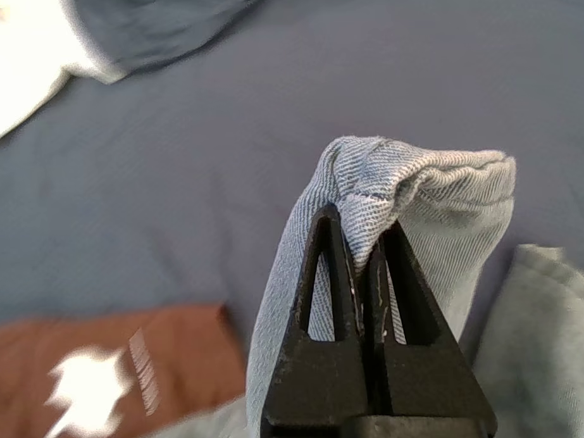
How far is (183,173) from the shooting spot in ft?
1.466

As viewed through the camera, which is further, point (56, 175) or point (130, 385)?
point (56, 175)

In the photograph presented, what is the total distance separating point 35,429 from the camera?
33.7 cm

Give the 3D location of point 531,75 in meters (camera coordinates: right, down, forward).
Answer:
(0.252, -0.152, 0.412)

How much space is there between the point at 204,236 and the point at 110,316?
0.111m

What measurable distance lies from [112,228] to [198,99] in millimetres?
179

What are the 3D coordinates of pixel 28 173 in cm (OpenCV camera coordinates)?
(-30.4, -5.2, 48.6)

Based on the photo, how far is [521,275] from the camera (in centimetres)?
32.7

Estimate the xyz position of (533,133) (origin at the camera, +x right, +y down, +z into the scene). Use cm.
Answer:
(23.6, -8.4, 38.3)

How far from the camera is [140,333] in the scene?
1.206ft

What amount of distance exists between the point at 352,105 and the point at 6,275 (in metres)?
0.402

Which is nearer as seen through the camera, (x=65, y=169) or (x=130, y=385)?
(x=130, y=385)

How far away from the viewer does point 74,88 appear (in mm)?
532

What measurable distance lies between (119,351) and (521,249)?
0.360m

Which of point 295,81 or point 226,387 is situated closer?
point 226,387

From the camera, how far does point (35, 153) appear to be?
19.58 inches

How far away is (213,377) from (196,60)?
0.379 metres

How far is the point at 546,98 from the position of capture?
1.301 feet

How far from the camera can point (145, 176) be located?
455 mm

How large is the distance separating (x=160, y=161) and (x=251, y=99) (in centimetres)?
12.5

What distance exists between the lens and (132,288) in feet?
1.306
